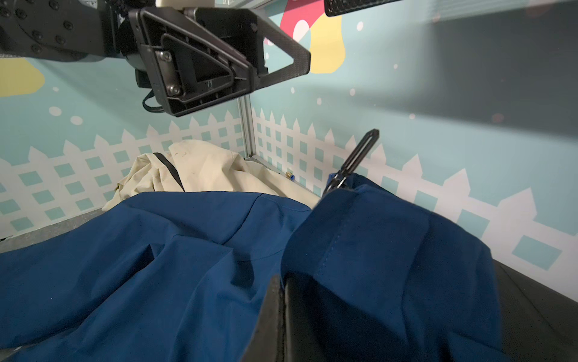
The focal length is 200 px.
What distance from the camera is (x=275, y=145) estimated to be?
66.4cm

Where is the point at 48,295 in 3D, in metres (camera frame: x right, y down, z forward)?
(-0.296, 0.141, 0.254)

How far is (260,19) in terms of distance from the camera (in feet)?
0.598

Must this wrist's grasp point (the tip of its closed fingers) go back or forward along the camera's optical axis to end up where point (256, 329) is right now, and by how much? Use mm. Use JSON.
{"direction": "back", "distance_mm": 30}

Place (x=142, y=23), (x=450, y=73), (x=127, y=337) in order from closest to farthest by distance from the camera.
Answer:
1. (x=142, y=23)
2. (x=127, y=337)
3. (x=450, y=73)

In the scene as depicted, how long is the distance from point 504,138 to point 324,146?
297 mm

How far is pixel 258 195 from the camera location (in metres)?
0.323

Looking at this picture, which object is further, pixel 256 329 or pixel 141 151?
pixel 141 151

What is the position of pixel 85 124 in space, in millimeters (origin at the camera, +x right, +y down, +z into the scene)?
(-499, -117, 505)

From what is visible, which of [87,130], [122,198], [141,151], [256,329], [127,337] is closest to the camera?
[256,329]

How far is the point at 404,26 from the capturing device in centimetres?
29.3

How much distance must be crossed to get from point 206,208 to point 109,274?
0.136m

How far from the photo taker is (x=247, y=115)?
0.730 meters

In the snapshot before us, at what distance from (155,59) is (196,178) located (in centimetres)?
25.7

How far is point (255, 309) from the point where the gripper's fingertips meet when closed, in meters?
0.137

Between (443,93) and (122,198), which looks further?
(122,198)

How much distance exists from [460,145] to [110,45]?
0.423 meters

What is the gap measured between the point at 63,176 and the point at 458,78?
0.835m

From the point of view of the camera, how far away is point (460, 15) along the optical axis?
0.799 feet

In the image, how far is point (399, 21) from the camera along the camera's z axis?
0.296m

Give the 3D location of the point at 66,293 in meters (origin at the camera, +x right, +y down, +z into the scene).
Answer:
(-0.271, 0.137, 0.251)

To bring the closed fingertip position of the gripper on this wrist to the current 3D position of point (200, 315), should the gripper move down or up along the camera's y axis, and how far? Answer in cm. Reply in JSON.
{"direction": "down", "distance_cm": 8.4}

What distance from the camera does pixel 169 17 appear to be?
0.456 feet

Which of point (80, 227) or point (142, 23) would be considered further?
point (80, 227)

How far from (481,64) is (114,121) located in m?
0.747

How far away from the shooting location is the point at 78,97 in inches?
18.96

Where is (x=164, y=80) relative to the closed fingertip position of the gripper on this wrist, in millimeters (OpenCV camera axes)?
(-94, -120, 62)
